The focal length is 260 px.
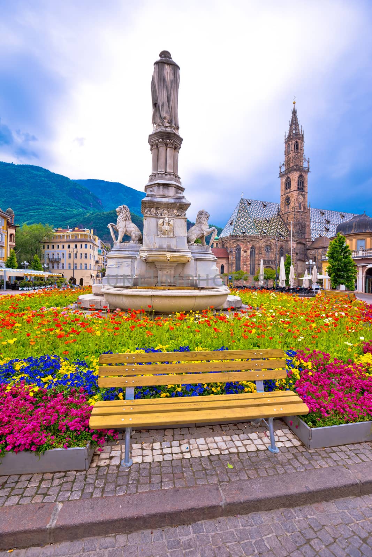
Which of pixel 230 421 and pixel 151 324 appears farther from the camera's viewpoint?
pixel 151 324

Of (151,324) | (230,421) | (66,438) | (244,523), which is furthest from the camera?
(151,324)

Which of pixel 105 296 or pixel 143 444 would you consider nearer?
pixel 143 444

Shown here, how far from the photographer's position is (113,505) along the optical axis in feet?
7.07

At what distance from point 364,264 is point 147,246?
3301cm

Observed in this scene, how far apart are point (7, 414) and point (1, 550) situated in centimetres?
111

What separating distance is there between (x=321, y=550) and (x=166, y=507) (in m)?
1.22

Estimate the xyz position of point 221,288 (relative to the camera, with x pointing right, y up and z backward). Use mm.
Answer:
(1183, -334, -8898)

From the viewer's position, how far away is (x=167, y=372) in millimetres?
3123

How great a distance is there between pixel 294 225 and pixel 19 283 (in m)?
67.6

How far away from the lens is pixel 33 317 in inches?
278

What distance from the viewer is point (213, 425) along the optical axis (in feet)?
11.3

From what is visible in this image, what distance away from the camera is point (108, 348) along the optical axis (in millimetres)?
4977

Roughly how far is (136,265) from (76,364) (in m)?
8.15

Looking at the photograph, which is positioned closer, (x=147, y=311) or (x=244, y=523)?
(x=244, y=523)

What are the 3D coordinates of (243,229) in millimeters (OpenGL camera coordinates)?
(16205, 13700, -74625)

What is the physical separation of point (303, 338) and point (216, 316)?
7.90 ft

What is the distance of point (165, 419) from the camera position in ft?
8.56

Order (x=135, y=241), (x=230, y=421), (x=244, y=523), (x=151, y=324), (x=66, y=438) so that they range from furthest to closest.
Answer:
(x=135, y=241), (x=151, y=324), (x=230, y=421), (x=66, y=438), (x=244, y=523)

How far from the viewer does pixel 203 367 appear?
3.18 m

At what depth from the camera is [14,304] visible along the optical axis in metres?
9.54

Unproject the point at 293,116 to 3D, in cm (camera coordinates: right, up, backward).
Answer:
(3068, 4642, -7594)

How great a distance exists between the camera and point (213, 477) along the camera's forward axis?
2537 millimetres
